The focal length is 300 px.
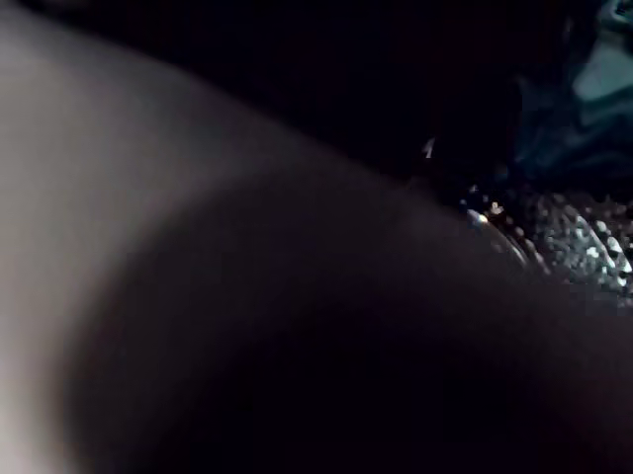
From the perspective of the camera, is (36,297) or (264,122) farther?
(36,297)

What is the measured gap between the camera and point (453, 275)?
67 millimetres

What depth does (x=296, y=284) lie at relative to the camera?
0.202ft

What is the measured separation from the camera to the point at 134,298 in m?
0.098

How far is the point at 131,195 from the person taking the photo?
60 millimetres

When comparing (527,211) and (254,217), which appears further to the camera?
(527,211)

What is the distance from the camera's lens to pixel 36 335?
0.100 m

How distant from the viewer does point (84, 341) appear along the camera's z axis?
9.7cm

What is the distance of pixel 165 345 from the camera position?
0.061 meters

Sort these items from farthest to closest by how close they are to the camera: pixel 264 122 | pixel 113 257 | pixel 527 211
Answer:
pixel 527 211
pixel 113 257
pixel 264 122

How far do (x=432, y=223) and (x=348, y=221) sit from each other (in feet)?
0.069

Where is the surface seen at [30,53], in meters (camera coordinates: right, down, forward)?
(-0.084, -0.060, 0.088)

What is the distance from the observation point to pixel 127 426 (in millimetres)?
59

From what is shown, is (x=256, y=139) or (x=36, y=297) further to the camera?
(x=36, y=297)

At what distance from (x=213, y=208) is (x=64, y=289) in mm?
72

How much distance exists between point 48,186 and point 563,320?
0.116 meters

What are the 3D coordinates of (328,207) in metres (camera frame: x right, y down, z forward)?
(0.005, -0.009, 0.066)

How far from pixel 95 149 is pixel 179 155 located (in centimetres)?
1.7

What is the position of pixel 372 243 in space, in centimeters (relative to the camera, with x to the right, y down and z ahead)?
(1.4, -0.1, 6.6)

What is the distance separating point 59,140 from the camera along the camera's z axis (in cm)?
6.0

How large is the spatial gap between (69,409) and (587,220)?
0.222 meters

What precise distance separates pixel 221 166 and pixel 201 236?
0.050 ft

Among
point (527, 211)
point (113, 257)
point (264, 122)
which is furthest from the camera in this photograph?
point (527, 211)
